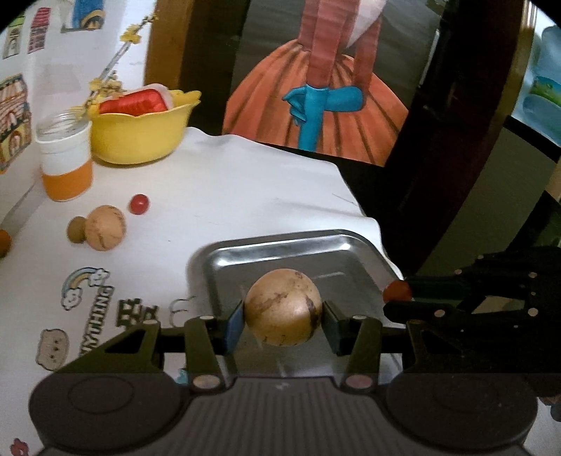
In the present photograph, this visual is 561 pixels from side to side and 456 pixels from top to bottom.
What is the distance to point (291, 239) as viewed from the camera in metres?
0.276

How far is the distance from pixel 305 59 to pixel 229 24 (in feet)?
0.777

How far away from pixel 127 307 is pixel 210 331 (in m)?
0.129

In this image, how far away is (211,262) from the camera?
238 mm

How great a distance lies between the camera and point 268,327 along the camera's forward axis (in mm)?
137

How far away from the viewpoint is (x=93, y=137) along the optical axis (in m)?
0.276

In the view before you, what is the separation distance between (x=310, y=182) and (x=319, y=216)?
10.8 centimetres

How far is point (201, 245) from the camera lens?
0.263 m

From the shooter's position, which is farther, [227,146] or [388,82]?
[388,82]

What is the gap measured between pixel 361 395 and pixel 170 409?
0.146 feet

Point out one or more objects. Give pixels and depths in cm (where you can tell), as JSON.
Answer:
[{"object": "tan round fruit", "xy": [282, 307], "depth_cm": 13.6}, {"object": "steel tray", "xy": [309, 246], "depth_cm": 28.3}, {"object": "orange fruit", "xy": [4, 243]}]

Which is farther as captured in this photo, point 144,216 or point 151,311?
point 144,216

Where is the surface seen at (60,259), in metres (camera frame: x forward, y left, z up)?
(0.193, 0.226, -0.015)

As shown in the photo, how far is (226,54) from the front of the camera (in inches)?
21.79

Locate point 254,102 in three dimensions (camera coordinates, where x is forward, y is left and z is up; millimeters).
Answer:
(670, 83, 407)

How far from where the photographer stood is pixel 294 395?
0.054 m

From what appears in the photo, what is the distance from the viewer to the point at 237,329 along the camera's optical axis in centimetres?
12.8
